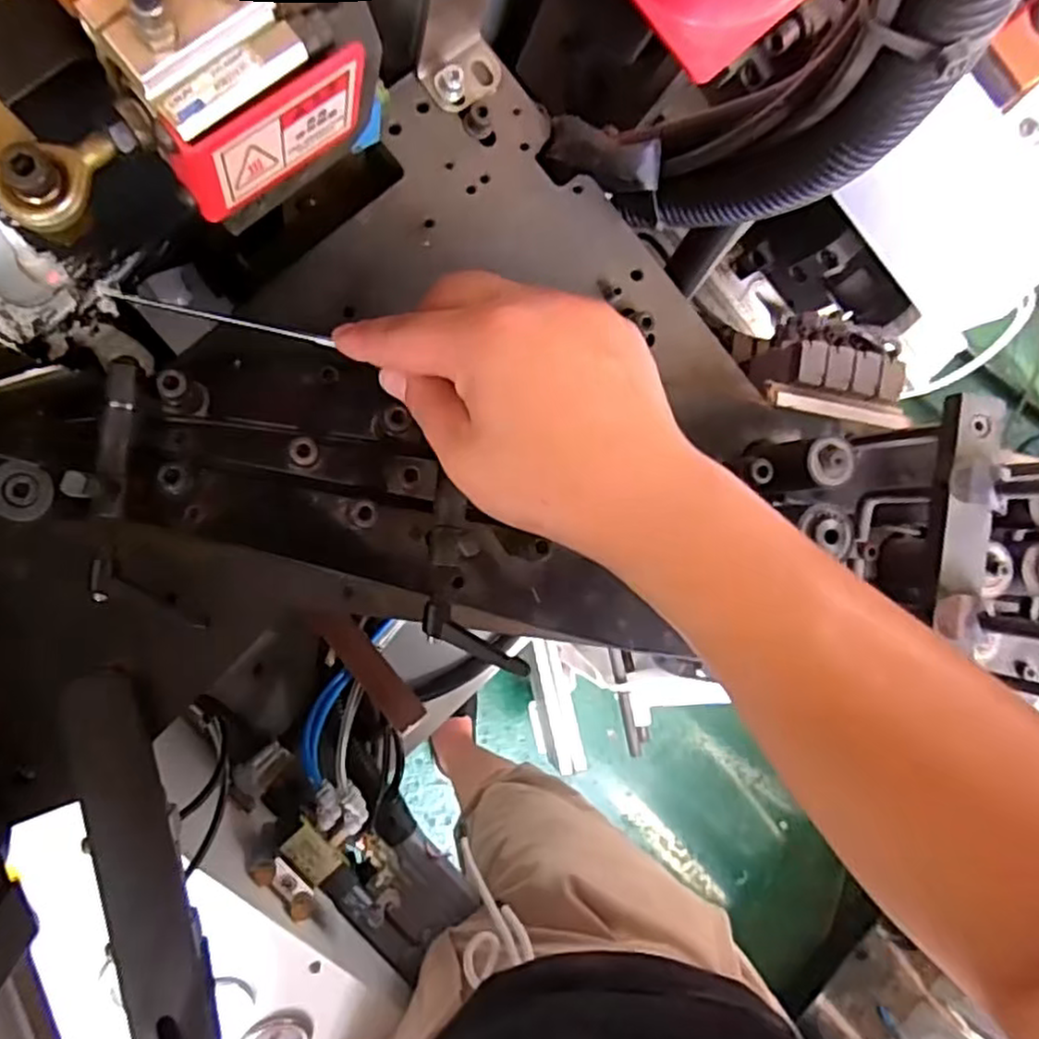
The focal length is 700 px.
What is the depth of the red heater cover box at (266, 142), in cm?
21.4
